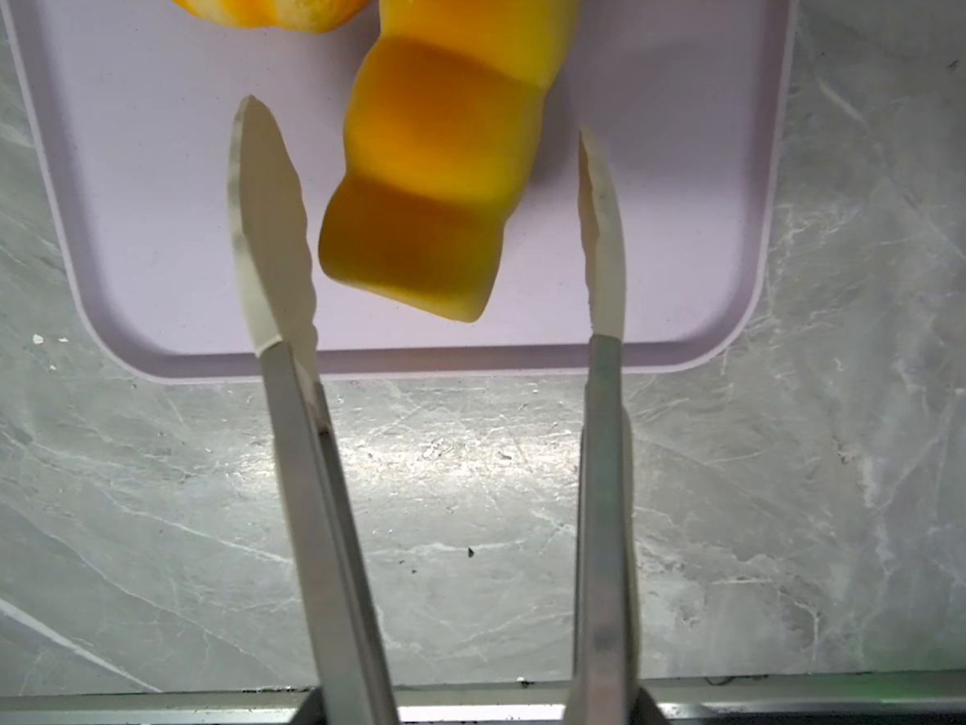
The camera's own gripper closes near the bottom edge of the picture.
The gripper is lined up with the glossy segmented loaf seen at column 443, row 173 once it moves 0in to the left and 3in up.
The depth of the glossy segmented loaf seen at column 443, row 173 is 6in.
